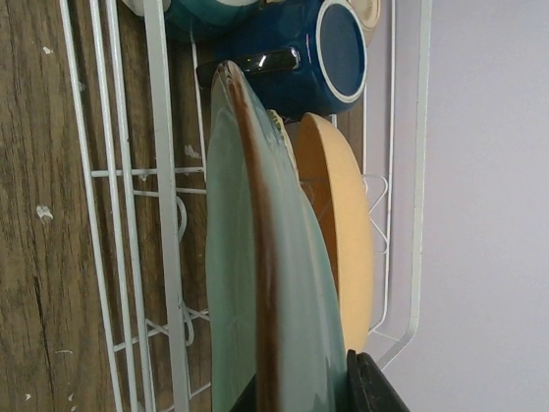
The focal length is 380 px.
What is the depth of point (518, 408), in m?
0.456
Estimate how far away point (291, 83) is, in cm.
25.5
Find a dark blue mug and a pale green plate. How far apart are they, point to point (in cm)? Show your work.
Dark blue mug: at (300, 49), depth ≈ 24.3 cm
Pale green plate: at (271, 292), depth ≈ 6.8 cm
Difference across the image ≈ 12.8 cm
Depth difference = 24.3 - 6.8 = 17.5 cm
Distance = sqrt(difference across the image^2 + depth difference^2) = sqrt(12.8^2 + 17.5^2) = 21.7 cm
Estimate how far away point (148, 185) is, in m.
0.269
